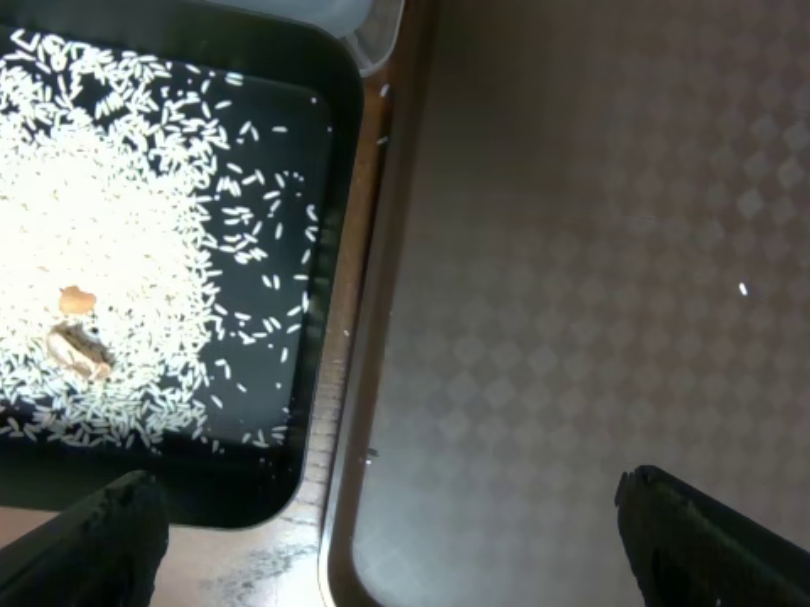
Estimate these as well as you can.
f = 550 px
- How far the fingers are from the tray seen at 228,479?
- 16 cm.
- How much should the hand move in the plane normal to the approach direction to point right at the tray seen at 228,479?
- Left: 7 cm / down: 10 cm.
